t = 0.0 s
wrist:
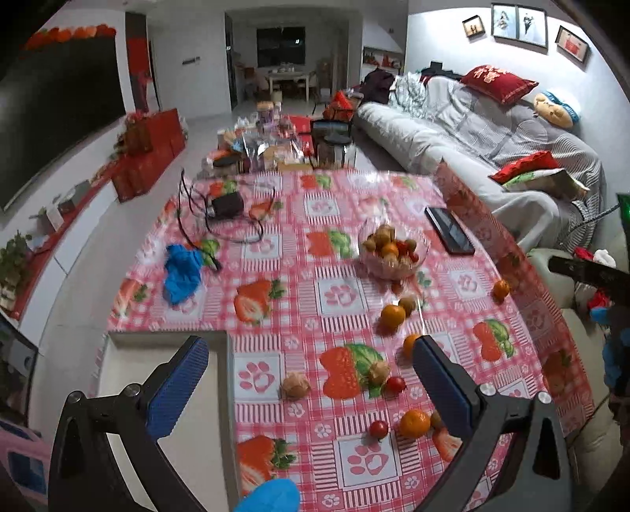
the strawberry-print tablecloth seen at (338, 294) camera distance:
373 mm
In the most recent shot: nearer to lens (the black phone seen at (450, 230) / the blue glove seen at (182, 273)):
the blue glove
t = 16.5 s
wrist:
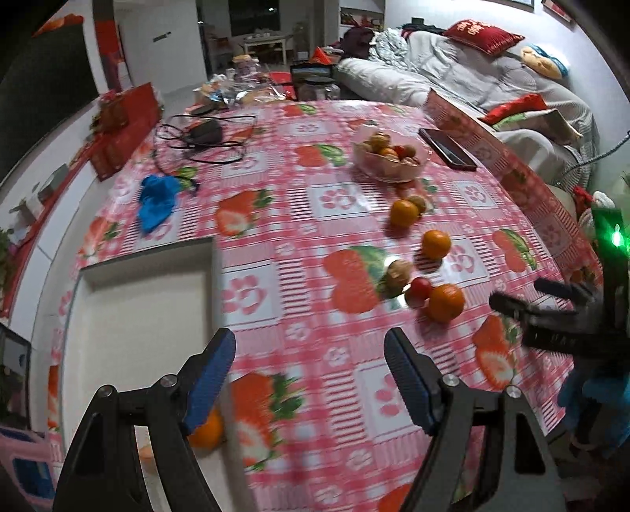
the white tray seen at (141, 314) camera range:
213 mm
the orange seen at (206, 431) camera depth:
132 mm
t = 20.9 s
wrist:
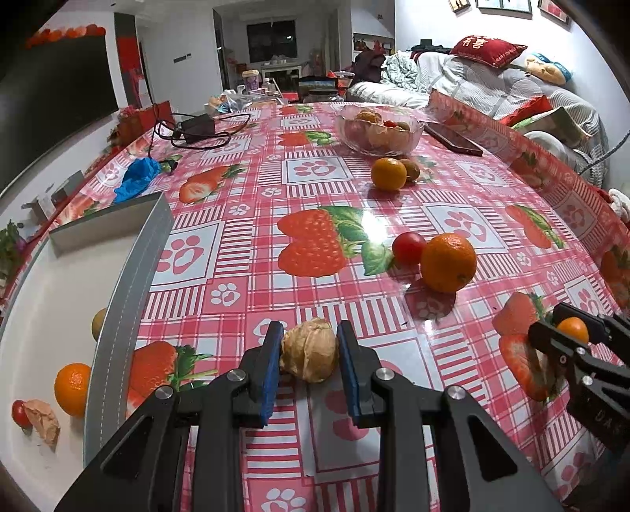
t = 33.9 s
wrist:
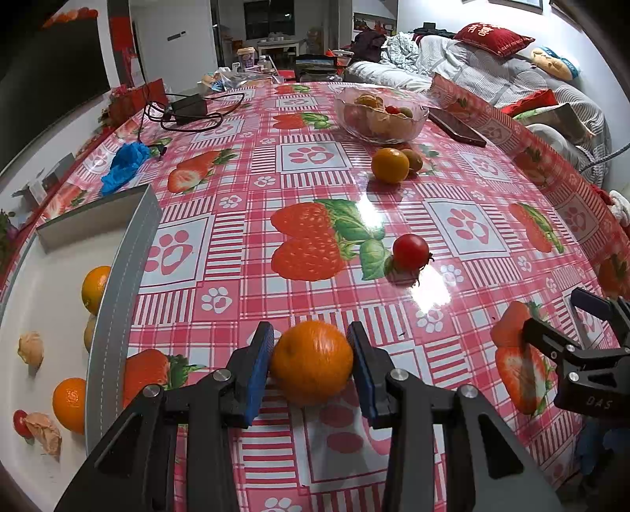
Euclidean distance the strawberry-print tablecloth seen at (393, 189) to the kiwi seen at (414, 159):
44 mm
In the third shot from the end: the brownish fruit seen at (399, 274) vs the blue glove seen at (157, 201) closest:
the brownish fruit
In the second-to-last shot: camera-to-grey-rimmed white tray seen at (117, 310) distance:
108 mm
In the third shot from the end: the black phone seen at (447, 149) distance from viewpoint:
397 mm
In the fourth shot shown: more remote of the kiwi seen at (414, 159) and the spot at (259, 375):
the kiwi seen at (414, 159)
